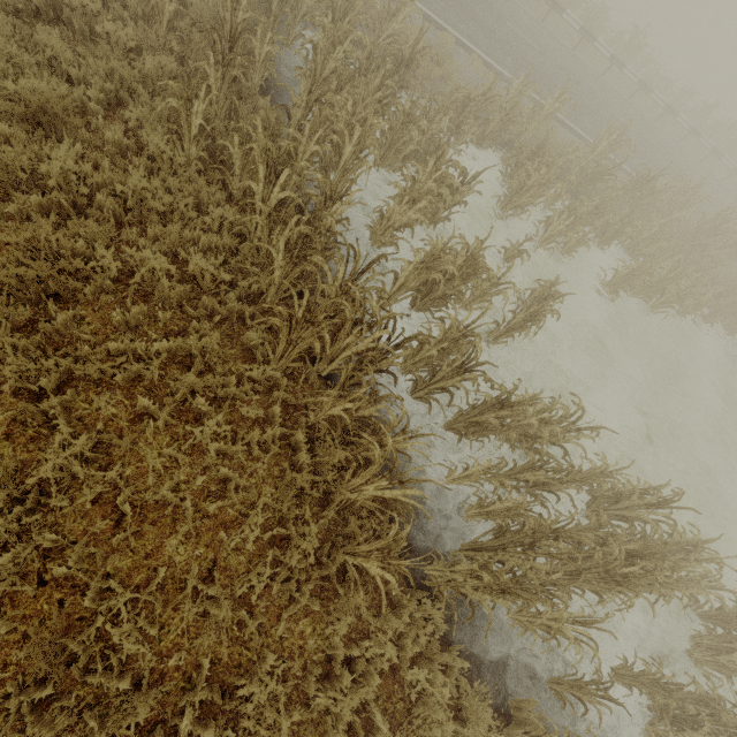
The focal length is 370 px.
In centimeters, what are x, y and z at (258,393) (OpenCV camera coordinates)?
(-150, 34, 502)

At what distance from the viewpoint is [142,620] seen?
3.57m

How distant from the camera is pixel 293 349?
470 cm

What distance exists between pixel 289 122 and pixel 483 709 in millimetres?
8533

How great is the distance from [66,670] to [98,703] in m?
0.45

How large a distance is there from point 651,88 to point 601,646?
23.9 metres

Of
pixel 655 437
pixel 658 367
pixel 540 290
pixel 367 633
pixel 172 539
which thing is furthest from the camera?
pixel 658 367

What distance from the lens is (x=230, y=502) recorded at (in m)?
4.28

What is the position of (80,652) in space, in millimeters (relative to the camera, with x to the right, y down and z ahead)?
(-2530, 2490, 3232)

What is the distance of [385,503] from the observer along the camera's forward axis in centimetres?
497

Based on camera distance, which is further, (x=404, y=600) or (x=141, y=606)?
(x=404, y=600)

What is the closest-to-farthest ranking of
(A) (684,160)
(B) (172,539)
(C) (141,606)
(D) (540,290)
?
1. (C) (141,606)
2. (B) (172,539)
3. (D) (540,290)
4. (A) (684,160)

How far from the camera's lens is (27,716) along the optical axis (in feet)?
10.1

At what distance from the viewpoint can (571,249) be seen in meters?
10.0

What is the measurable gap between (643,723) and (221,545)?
23.9 feet

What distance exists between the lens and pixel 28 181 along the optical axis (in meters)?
4.48

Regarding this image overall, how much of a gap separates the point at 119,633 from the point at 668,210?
17085 mm

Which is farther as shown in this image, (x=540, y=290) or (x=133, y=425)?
(x=540, y=290)

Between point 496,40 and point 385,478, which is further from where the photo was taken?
point 496,40

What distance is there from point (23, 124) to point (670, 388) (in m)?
15.6

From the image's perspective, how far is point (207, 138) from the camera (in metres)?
5.58
